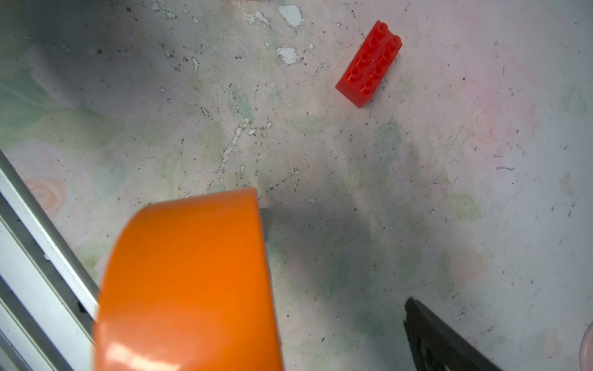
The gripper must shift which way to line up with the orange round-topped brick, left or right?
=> left
